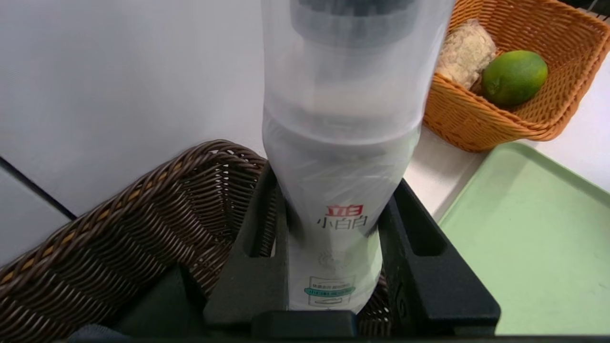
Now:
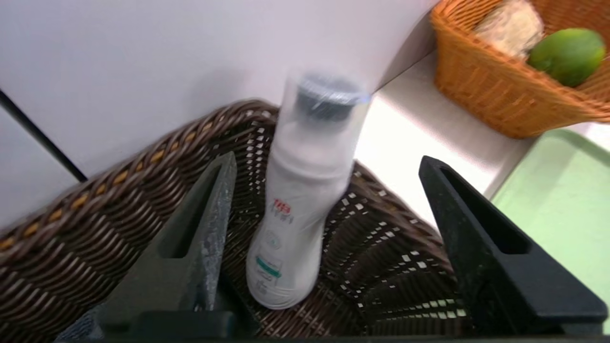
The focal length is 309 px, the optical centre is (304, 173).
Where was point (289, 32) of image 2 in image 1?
[246, 80]
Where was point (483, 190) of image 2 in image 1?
[439, 202]
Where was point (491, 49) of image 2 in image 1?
[439, 76]
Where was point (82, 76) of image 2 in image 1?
[66, 140]
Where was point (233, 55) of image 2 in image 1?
[196, 105]
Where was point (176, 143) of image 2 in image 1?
[150, 183]
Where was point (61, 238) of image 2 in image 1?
[53, 270]
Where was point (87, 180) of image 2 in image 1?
[76, 219]
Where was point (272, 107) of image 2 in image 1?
[234, 147]
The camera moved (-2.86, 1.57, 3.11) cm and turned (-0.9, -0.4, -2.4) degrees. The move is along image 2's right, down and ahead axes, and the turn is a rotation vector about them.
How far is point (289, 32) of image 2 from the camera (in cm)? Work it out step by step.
Match in image 1: (246, 80)
Lens distortion: small
With the camera's turn undone = (246, 80) rotated by (0.9, 0.4, 2.4) degrees = (252, 72)
Parallax in y = 72 - 32 = 40 px
Pixels from centre = 72 - 173 = -101 px
Depth = (focal length · move down - pixels from centre · move ahead) / parallax = (309 · 1.57 - (-101) · 3.11) / 40 = (485.13 - (-314.11)) / 40 = 799.24 / 40 = 20.0 cm
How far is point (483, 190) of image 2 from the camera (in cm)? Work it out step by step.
Match in image 1: (439, 202)
Lens distortion: small
With the camera's turn undone = (439, 202) rotated by (0.9, 0.4, 2.4) degrees = (440, 203)
Parallax in x = 440 - 483 = -43 px
Pixels from centre = 440 - 304 = 136 px
Depth = (focal length · move right - pixels from centre · move ahead) / parallax = (309 · (-2.86) - 136 · 3.11) / (-43) = (-883.74 - 422.96) / (-43) = -1306.7 / (-43) = 30.4 cm
